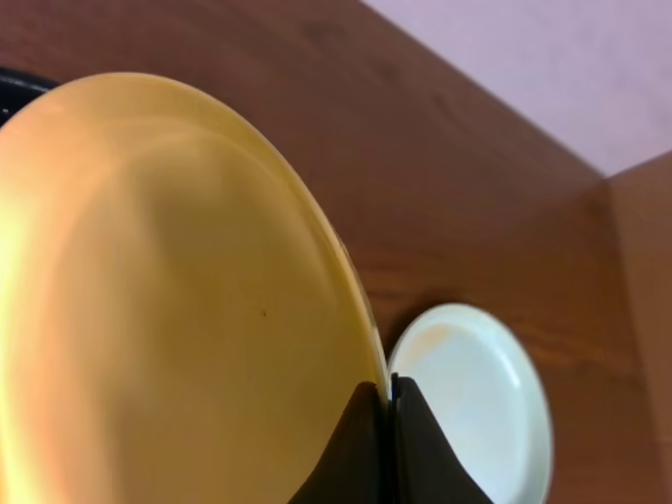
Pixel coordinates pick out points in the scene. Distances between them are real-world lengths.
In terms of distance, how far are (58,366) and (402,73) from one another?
466 mm

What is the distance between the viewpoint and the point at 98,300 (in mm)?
143

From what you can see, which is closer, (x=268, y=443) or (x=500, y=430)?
(x=268, y=443)

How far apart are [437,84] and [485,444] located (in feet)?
1.348

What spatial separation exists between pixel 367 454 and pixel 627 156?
31.45 inches

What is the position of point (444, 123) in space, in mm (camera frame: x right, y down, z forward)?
(130, -153, 531)

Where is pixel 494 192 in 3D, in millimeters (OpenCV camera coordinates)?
(197, -73, 545)

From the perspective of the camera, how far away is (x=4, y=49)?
288mm

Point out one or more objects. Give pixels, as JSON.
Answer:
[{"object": "yellow plate", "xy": [140, 293]}]

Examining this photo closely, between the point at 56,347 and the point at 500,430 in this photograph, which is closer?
the point at 56,347

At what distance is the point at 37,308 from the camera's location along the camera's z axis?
151mm

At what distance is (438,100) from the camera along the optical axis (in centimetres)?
54.3

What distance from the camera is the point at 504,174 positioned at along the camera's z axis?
573 millimetres

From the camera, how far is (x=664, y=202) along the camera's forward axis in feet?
2.116

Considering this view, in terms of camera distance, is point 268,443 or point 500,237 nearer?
point 268,443

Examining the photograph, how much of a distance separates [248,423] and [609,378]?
579 millimetres

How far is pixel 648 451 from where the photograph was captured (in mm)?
550

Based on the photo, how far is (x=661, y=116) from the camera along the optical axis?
609mm
